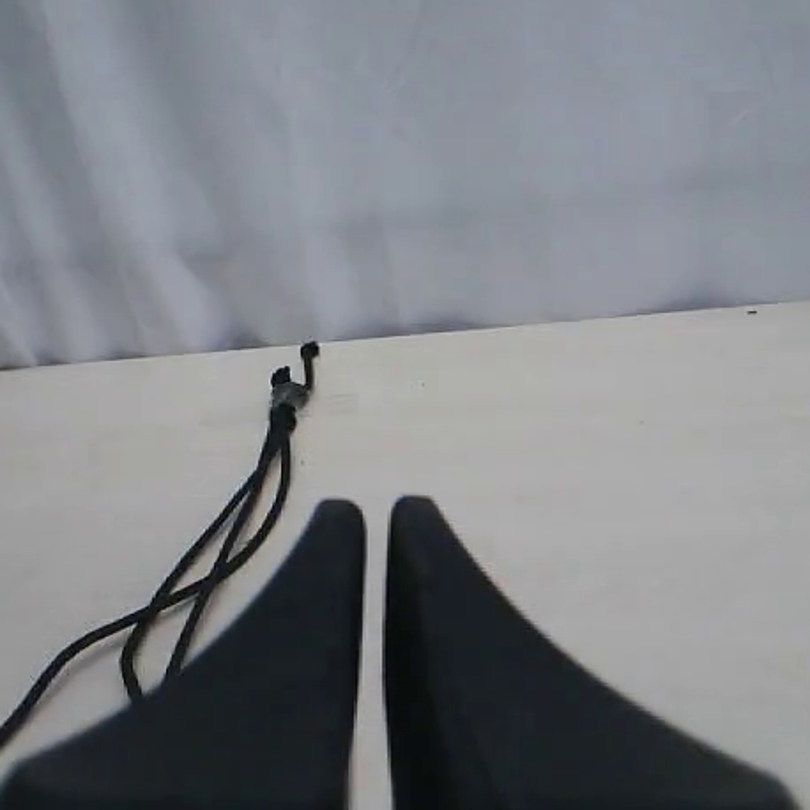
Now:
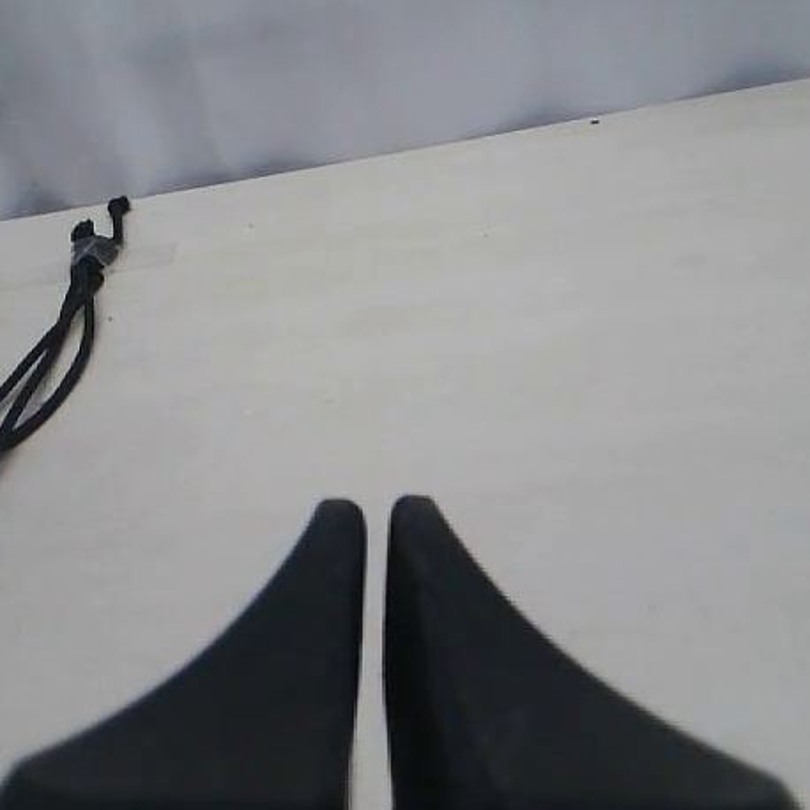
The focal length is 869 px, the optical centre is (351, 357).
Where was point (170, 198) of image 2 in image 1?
[354, 346]
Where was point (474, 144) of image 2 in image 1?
[633, 320]
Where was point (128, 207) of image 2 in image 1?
[317, 352]
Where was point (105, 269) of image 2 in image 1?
[297, 413]
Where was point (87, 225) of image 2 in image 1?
[285, 371]
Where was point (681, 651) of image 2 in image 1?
out of view
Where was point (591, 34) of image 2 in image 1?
[752, 235]
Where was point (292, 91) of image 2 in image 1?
[469, 264]
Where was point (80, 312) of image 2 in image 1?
[278, 455]
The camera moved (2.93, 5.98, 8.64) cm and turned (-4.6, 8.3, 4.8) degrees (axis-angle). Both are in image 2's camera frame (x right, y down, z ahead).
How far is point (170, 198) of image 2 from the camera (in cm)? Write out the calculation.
Same point in image 1: (354, 346)
Lens distortion: small
Corrected for the turn = (354, 346) rotated by (4.6, -8.3, -4.8) degrees = (223, 281)
Parallax in y = 281 - 198 = 83 px
Pixels from centre = 281 - 357 = -76 px
Depth = (focal length * move down - pixels from centre * move ahead) / parallax = (869 * 5.98 - (-76) * 8.64) / 83 = (5196.62 - (-656.64)) / 83 = 5853.26 / 83 = 70.5 cm
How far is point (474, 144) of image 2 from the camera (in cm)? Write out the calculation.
Same point in image 1: (633, 320)
Lens distortion: small
Corrected for the turn = (633, 320) rotated by (4.6, -8.3, -4.8) degrees = (494, 234)
Parallax in y = 234 - 144 = 90 px
Pixels from centre = 234 - 357 = -123 px
Depth = (focal length * move down - pixels from centre * move ahead) / parallax = (869 * 5.98 - (-123) * 8.64) / 90 = (5196.62 - (-1062.72)) / 90 = 6259.34 / 90 = 69.5 cm
